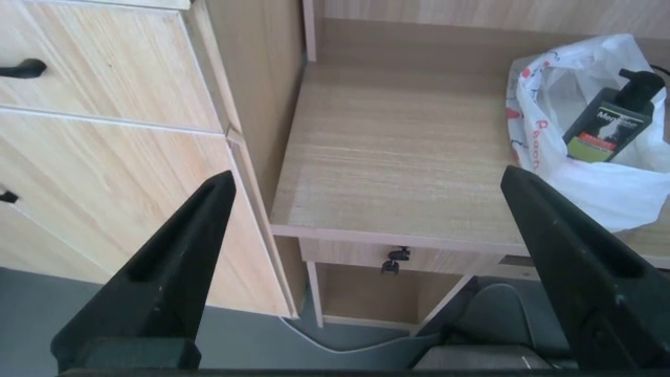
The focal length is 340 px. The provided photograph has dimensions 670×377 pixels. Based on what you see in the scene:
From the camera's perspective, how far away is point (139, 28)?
26.8cm

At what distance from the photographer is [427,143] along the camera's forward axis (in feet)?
1.668

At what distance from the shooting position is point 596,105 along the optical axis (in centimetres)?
43.8

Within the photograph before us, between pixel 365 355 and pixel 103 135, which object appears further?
pixel 365 355

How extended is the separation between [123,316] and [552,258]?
0.112 metres

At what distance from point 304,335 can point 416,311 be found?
1.117 feet

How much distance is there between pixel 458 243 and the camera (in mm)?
426

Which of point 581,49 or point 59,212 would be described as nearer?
point 581,49

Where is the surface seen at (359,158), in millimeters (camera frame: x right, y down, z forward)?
(31, -52, 488)

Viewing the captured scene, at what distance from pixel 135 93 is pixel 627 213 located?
1.799 ft

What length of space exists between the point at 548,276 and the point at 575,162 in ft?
1.130

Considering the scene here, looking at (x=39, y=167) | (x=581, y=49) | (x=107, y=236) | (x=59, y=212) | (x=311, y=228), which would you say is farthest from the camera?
(x=107, y=236)

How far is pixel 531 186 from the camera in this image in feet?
0.386

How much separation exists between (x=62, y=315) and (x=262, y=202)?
3.396 feet

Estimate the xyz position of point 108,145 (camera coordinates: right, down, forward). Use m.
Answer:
(-0.270, -0.060, 0.401)

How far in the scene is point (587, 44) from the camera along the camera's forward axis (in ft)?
1.776

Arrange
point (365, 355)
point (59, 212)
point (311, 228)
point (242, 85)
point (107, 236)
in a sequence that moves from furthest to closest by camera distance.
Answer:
1. point (365, 355)
2. point (107, 236)
3. point (59, 212)
4. point (311, 228)
5. point (242, 85)

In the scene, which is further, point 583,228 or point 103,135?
point 103,135

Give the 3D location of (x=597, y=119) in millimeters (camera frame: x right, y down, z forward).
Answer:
(333, -98, 443)

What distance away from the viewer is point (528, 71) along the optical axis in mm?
530

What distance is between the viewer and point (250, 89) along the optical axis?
0.388 m

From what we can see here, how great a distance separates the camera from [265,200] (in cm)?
49.5

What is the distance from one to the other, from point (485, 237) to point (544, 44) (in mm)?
471
